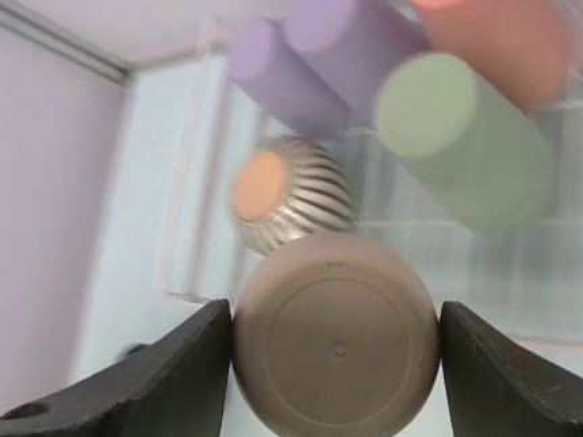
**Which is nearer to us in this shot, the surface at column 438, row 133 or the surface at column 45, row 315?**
The surface at column 438, row 133.

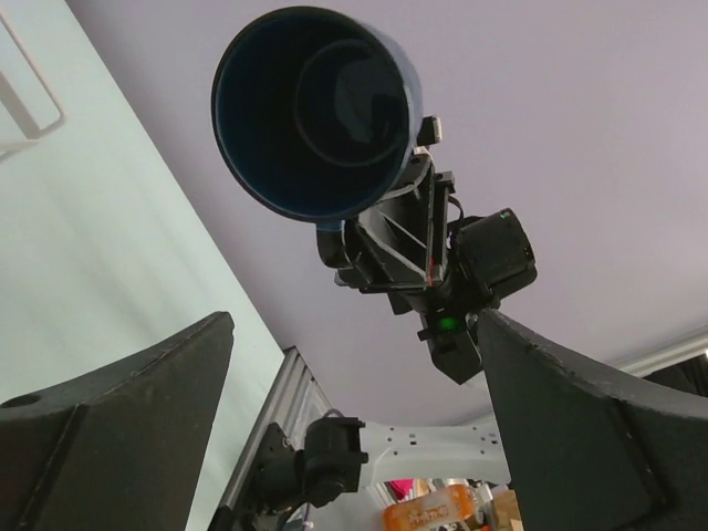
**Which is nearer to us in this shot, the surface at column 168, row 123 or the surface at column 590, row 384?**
The surface at column 590, row 384.

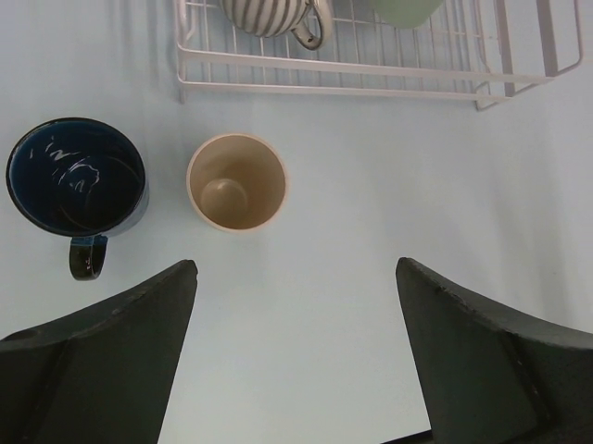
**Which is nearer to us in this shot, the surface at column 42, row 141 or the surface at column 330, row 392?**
The surface at column 42, row 141.

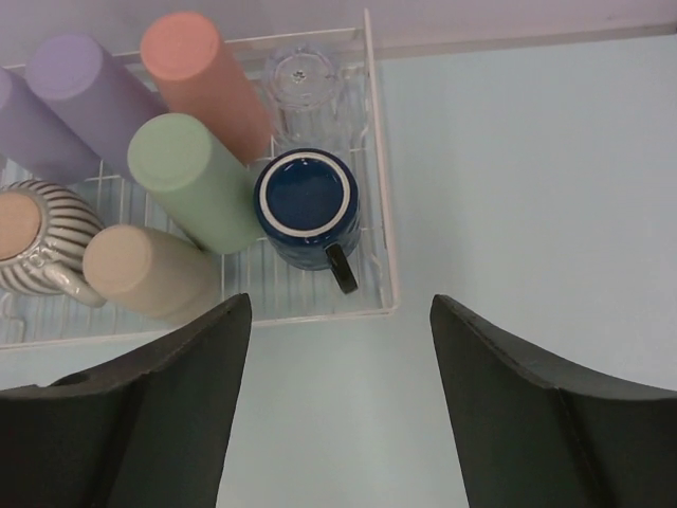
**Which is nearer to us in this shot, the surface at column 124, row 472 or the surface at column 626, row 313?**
The surface at column 124, row 472.

